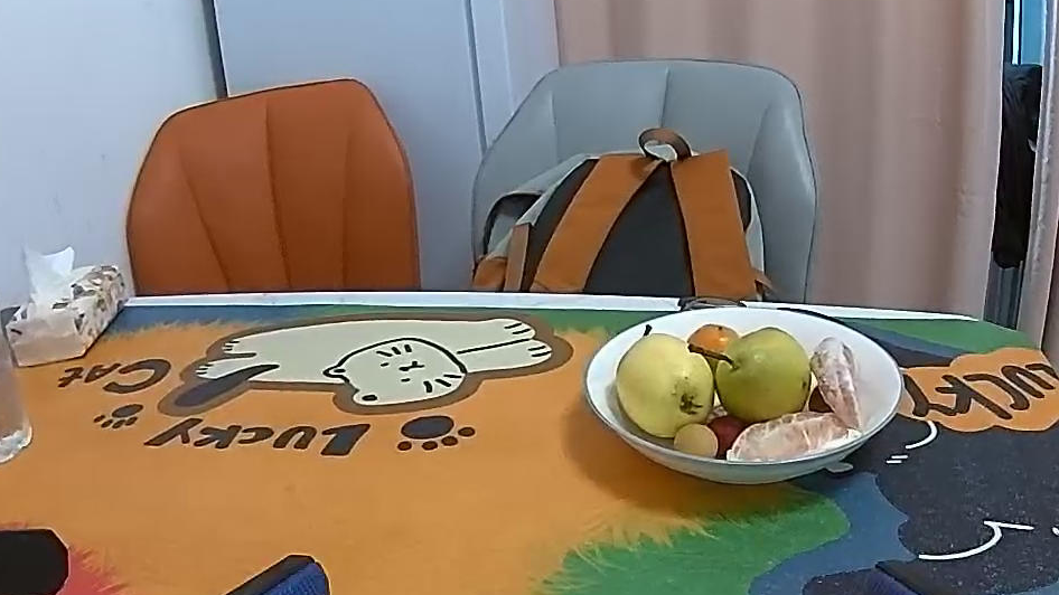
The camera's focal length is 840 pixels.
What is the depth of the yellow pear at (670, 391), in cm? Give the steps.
Real size: about 6.4 cm
Edge pixels: (628, 349), (701, 422)
Apparent size = sqrt((701 - 628)^2 + (422 - 349)^2) = 103 px
Distance = focal length * real size / apparent size = 840 * 6.4 / 103 = 52.2 cm
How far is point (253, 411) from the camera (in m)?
0.61
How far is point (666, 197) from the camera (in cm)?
99.4
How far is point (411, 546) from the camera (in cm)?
46.0
